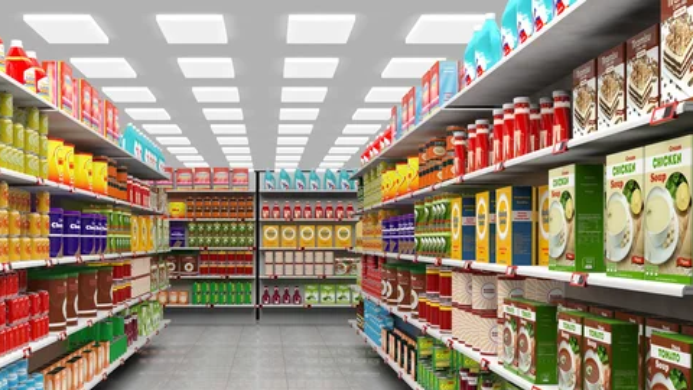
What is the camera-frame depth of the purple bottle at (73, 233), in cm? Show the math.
Edges: (72, 210), (72, 255)
True span parallel to the image plane ~ 33.3 cm
Apparent span = 255 - 210 = 45 px
Focal length ~ 630 px
Depth = focal length * true span / apparent span = 630 * 33.3 / 45 = 466.2 cm
